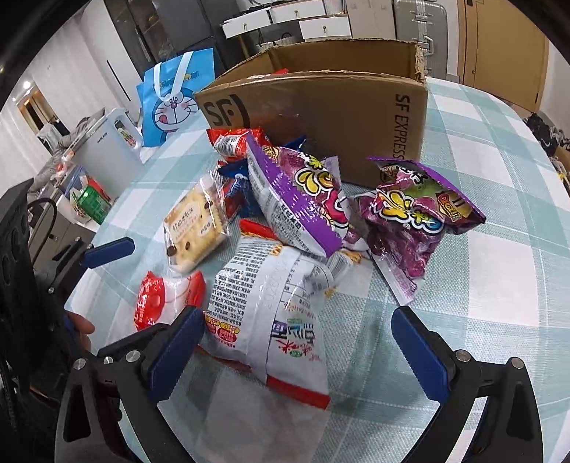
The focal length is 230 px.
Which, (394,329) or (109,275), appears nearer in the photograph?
(394,329)

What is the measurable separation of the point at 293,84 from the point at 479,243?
18.4 cm

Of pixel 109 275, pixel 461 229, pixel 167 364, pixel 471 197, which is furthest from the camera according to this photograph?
pixel 109 275

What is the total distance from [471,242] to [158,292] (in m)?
0.254

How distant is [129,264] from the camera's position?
0.217 m

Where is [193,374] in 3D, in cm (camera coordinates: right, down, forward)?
(-7.0, 10.3, 13.1)

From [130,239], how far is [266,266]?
0.522ft

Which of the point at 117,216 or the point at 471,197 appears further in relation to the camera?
the point at 117,216

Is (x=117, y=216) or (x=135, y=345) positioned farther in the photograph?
(x=117, y=216)

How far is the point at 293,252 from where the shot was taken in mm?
109

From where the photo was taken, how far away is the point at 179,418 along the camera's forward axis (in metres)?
0.112

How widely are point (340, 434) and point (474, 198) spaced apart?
21.8 cm

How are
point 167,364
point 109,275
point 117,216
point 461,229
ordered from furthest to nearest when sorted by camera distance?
1. point 117,216
2. point 109,275
3. point 461,229
4. point 167,364

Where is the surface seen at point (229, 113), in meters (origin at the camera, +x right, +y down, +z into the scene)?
(-0.052, -0.109, 0.183)

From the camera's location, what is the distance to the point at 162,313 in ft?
0.489

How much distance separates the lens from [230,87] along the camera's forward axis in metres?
0.155

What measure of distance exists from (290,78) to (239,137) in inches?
2.75

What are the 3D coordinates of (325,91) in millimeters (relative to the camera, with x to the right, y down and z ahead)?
(25, -93, 127)

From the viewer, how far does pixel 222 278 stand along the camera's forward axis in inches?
4.36

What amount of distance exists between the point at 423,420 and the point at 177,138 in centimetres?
52.2

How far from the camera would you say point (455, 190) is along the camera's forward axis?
0.090 meters

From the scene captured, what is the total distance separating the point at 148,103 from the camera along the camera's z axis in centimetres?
48.1

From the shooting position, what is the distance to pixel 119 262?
8.92 inches
